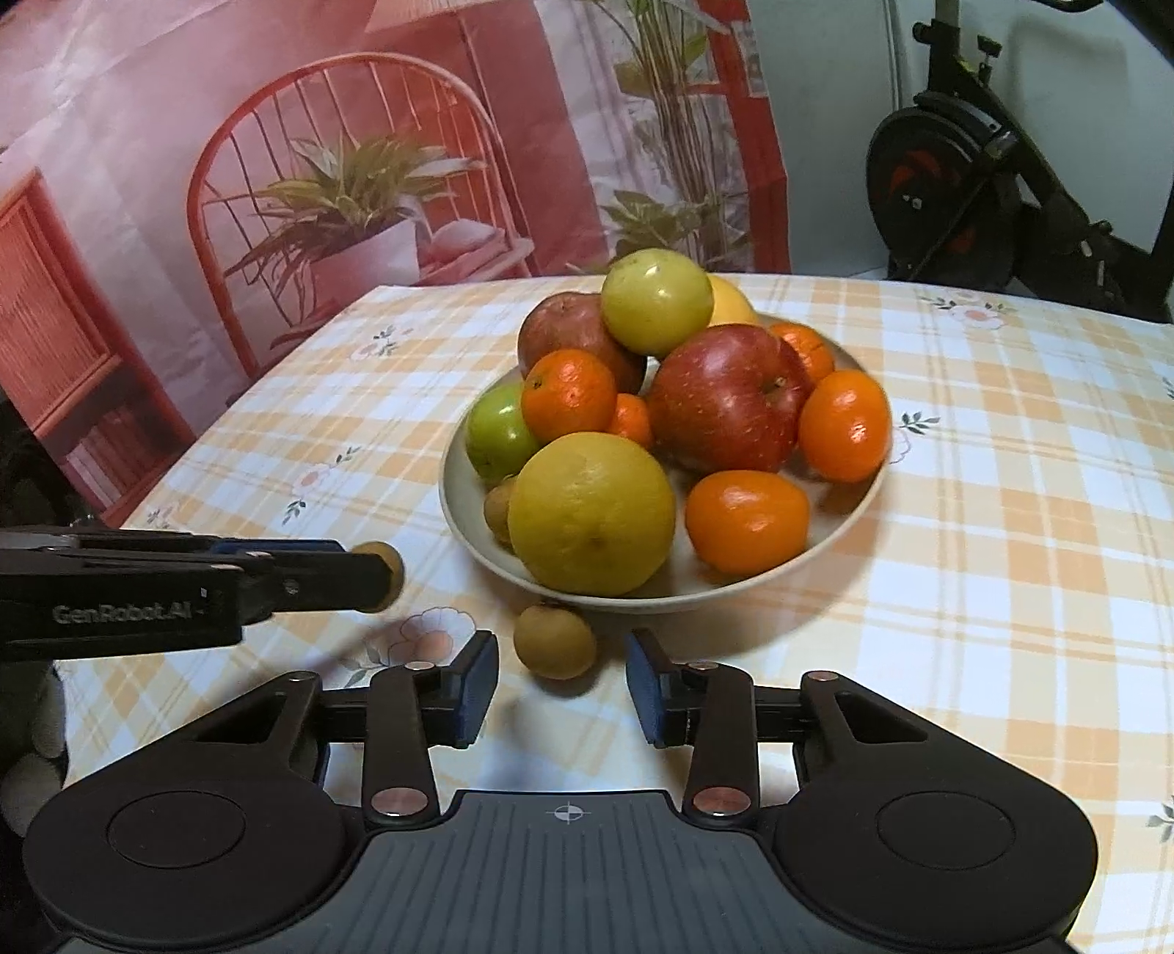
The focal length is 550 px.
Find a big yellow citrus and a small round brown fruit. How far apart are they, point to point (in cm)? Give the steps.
Big yellow citrus: at (591, 514), depth ≈ 16.3 cm
Small round brown fruit: at (555, 641), depth ≈ 16.7 cm
Difference across the image ≈ 4.1 cm
Depth difference = 16.7 − 16.3 = 0.4 cm
Straight-line distance = √(difference across the image² + depth difference²) = √(4.1² + 0.4²) = 4.1 cm
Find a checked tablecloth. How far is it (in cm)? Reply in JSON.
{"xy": [1028, 514], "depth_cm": 16.1}
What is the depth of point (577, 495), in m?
0.166
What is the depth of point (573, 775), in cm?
15.6
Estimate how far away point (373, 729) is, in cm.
7.4
